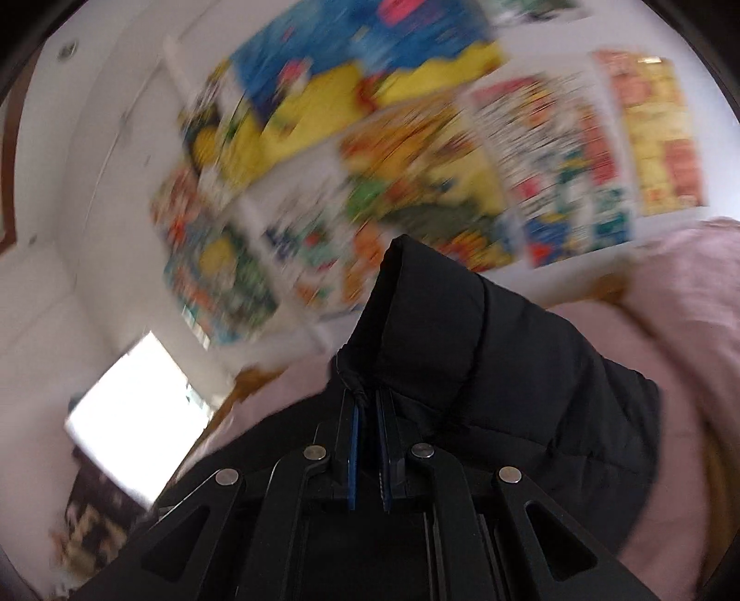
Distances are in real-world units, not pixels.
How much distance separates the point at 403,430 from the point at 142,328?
1.565 m

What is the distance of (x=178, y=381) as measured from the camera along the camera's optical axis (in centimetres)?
130.5

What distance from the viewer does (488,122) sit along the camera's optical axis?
37.6 cm

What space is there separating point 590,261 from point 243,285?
2.844 ft

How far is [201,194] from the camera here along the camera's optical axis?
60.1cm

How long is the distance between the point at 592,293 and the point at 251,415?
0.801m

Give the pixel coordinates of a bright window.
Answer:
(134, 407)

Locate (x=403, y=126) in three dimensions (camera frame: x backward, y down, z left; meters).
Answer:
(-0.425, -0.350, -0.069)

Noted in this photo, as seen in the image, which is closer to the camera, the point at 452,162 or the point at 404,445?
the point at 404,445

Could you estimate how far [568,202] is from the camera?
0.405 meters

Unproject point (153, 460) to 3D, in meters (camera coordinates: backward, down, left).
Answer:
(-1.169, 0.824, 1.251)

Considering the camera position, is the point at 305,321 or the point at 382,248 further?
the point at 305,321

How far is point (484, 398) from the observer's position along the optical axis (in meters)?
0.126

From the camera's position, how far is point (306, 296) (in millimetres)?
699

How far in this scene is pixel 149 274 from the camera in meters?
0.864

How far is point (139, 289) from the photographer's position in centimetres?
94.6

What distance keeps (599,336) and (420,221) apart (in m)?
0.386

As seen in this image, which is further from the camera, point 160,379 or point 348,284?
point 160,379
